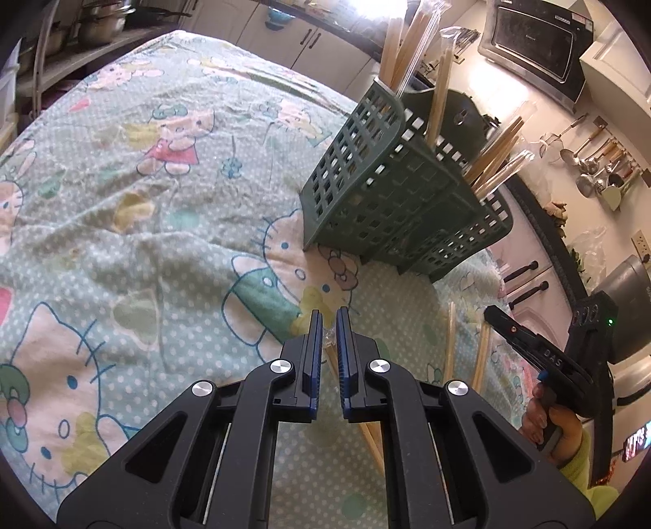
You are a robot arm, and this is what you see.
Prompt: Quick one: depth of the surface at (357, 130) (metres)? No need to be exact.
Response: approximately 0.16 m

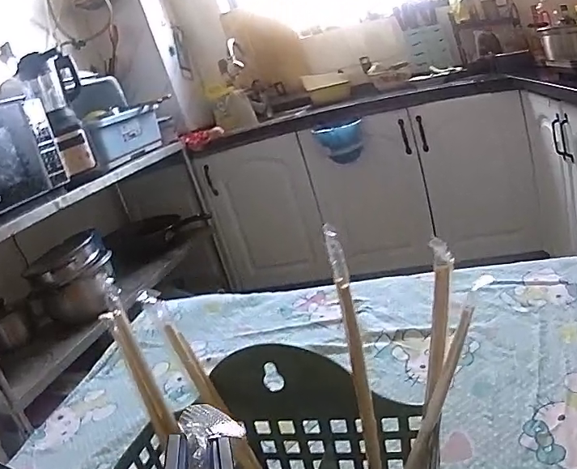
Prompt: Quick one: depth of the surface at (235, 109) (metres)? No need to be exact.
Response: approximately 2.14 m

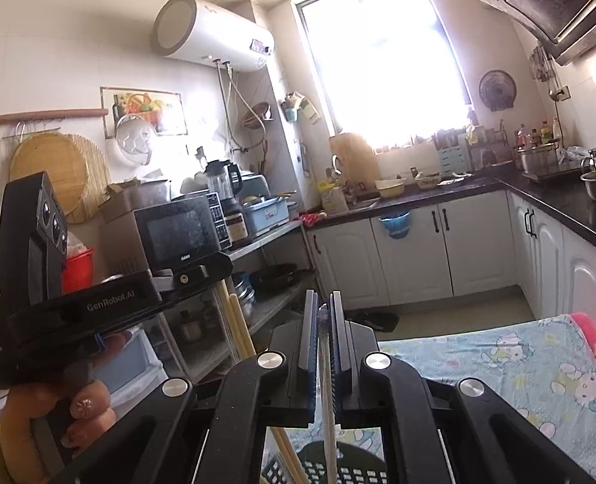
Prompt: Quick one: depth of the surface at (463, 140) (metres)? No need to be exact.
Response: approximately 1.84 m

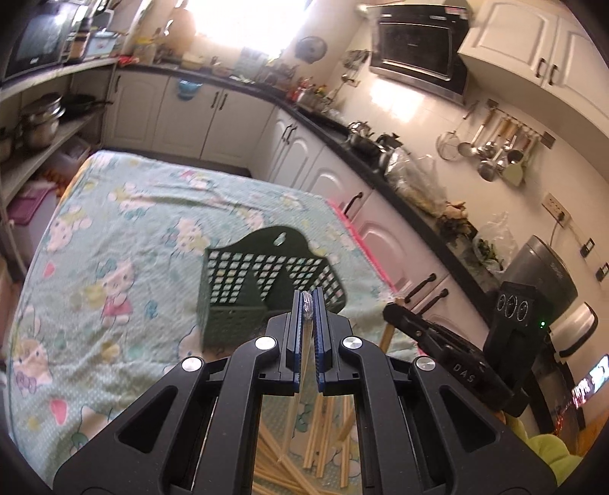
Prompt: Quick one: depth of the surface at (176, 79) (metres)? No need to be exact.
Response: approximately 1.10 m

